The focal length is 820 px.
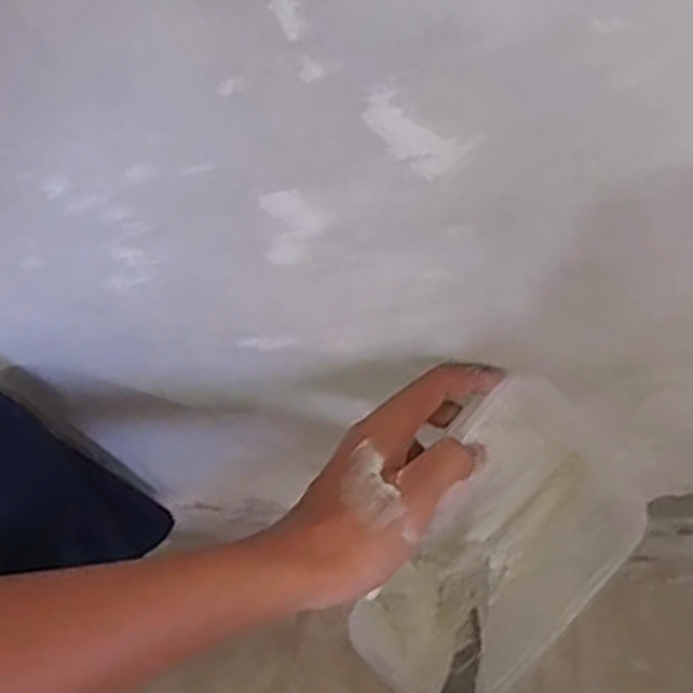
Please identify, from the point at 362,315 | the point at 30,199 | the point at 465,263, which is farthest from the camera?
the point at 362,315

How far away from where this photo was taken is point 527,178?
30.2cm

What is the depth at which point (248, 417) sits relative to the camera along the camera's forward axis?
0.565m

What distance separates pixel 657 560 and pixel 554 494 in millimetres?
496

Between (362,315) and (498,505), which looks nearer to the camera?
(362,315)

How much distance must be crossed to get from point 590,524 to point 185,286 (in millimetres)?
261

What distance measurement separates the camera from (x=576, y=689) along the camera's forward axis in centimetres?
90.5

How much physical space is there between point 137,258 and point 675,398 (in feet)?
1.086

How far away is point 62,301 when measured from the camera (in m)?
0.414

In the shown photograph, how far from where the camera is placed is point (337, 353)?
0.465 m

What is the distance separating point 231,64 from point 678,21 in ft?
0.438

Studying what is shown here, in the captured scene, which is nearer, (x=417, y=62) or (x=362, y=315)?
(x=417, y=62)

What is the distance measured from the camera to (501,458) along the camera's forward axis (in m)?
0.491

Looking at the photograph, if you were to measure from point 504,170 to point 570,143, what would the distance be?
0.087 feet

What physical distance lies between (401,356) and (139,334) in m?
0.145

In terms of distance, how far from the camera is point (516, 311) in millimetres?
410

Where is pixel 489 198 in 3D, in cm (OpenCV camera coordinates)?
(5.6, -5.8, 31.6)

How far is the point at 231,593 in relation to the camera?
38.2cm

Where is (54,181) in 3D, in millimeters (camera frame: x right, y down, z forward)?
(-112, -63, 319)

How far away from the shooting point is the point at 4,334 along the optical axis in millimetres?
454

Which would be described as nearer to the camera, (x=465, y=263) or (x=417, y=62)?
(x=417, y=62)

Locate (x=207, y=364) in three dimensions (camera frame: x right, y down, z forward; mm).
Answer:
(-81, 10, 486)

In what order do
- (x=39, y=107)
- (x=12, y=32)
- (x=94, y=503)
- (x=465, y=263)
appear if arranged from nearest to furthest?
(x=12, y=32) → (x=39, y=107) → (x=465, y=263) → (x=94, y=503)
